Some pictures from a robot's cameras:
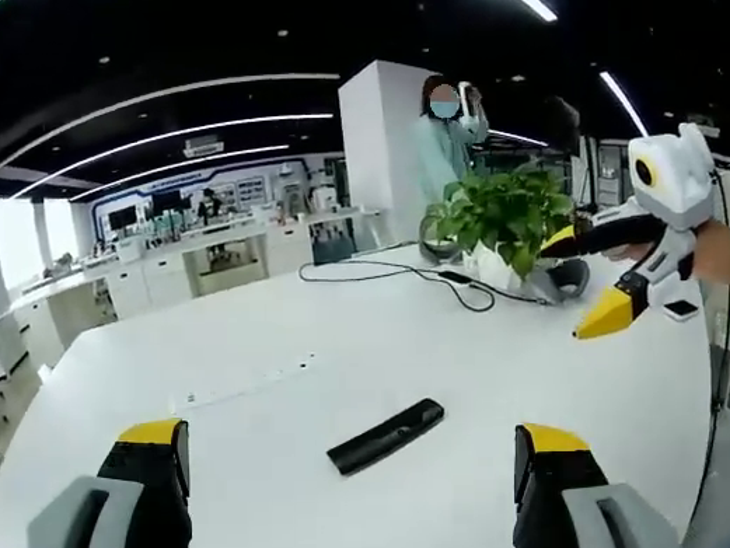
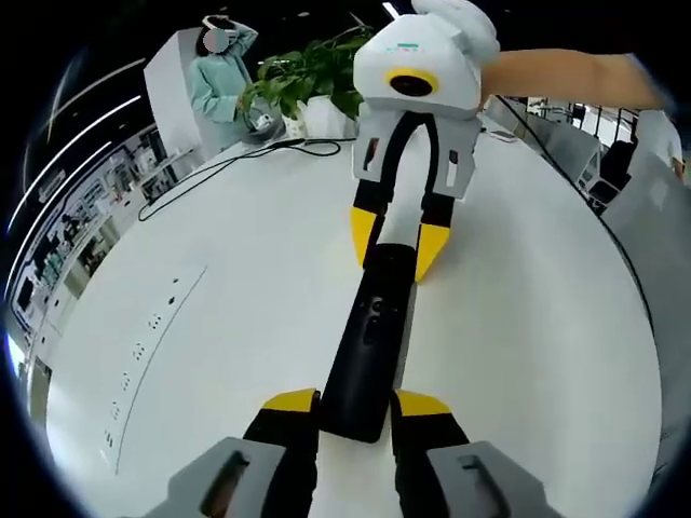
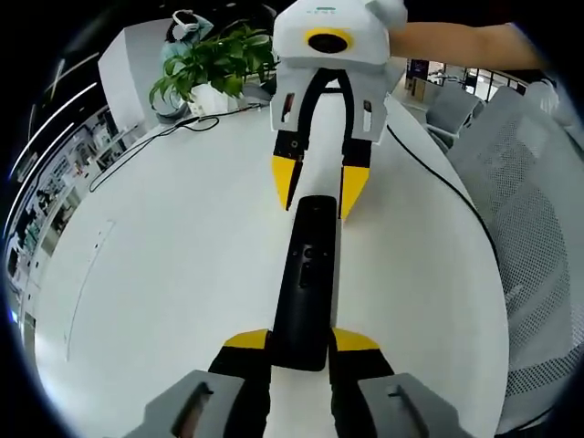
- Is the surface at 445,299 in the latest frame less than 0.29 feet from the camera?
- No.
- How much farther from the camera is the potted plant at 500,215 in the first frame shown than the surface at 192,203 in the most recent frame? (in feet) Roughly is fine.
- 1 foot.
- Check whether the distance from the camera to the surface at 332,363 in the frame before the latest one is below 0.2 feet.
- No.
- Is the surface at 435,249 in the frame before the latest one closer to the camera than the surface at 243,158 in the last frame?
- Yes.
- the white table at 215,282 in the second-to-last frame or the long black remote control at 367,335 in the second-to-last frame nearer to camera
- The long black remote control.
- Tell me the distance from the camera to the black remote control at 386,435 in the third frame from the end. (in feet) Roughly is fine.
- Approximately 1 foot.
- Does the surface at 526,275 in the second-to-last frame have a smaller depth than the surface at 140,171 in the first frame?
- Yes.
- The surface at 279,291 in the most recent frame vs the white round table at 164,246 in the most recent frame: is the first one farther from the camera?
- No.
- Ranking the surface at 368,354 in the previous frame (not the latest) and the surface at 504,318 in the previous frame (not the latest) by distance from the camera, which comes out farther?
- The surface at 504,318 in the previous frame (not the latest).
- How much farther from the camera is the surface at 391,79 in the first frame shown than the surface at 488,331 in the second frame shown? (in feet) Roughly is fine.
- 8 feet.
